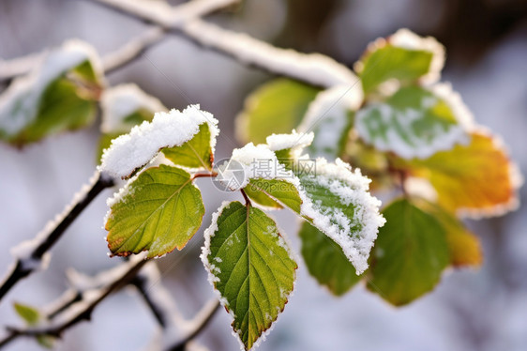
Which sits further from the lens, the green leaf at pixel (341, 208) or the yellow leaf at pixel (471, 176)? the yellow leaf
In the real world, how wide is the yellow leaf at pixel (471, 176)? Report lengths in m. about 0.042 meters
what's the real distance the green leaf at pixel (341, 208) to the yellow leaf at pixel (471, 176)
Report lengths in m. about 0.139 meters
